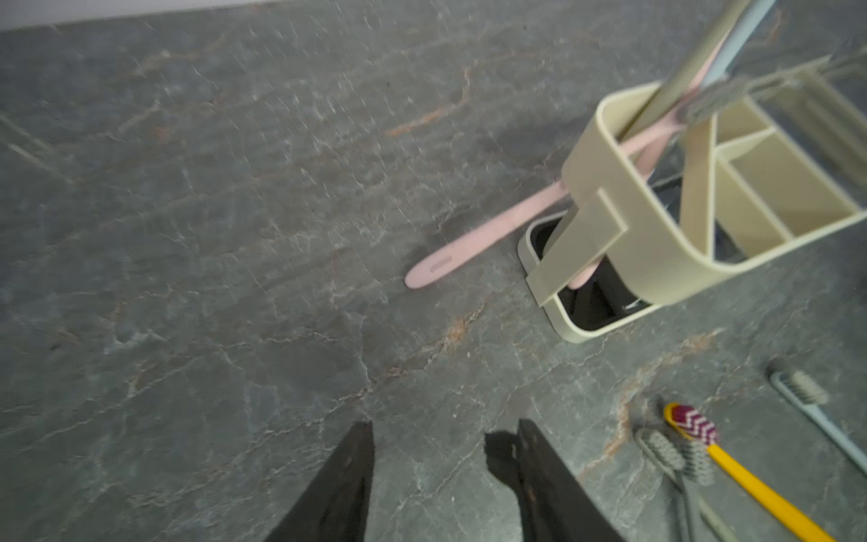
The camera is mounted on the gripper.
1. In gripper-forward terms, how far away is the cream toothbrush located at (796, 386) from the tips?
2.9 inches
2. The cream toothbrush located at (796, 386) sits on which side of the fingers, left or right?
Right
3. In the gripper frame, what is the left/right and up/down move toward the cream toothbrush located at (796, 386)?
Right 8.8 inches / down 2.3 inches
